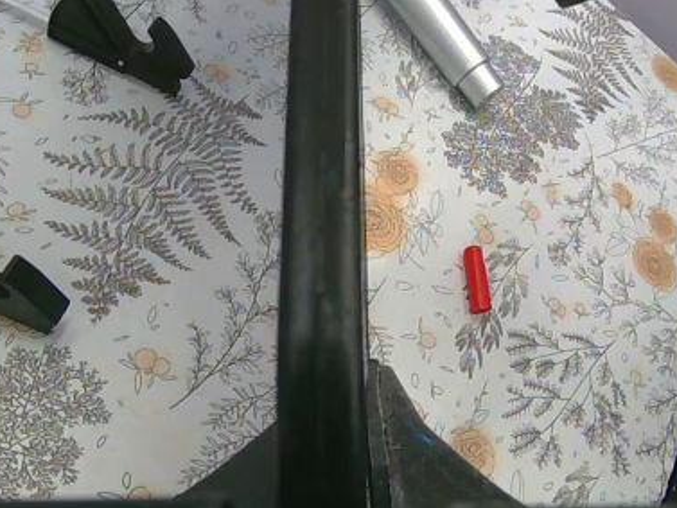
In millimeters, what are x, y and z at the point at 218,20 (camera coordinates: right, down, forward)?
(-71, -139, 429)

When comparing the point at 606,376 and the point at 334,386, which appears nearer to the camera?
the point at 334,386

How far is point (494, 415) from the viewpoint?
375mm

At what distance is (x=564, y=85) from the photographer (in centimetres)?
53.9

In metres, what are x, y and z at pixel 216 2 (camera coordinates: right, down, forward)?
(-0.073, -0.151, 0.435)

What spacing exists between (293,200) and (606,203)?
0.464m

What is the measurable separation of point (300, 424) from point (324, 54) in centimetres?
4.1

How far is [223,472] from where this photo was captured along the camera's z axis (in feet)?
0.283

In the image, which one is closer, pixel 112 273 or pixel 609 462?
pixel 112 273

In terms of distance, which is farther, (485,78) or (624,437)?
(485,78)

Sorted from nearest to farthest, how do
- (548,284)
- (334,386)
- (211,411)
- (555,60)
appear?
(334,386), (211,411), (548,284), (555,60)

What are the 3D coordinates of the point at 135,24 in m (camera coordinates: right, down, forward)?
(-0.113, -0.128, 0.403)

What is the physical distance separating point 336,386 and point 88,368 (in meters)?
0.264

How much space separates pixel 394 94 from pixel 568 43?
196 mm

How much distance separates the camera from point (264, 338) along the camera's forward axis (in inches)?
13.56

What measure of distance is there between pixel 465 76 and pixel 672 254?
0.198 meters

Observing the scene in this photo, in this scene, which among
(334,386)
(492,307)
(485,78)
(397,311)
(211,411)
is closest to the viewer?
(334,386)

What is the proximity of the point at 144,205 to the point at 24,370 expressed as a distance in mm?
99

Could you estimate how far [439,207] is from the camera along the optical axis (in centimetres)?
42.9

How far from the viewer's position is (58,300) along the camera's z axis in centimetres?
29.6

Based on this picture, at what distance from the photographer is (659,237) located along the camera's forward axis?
1.646 ft

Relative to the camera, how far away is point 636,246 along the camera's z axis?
48.7 cm

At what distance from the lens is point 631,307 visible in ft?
1.496
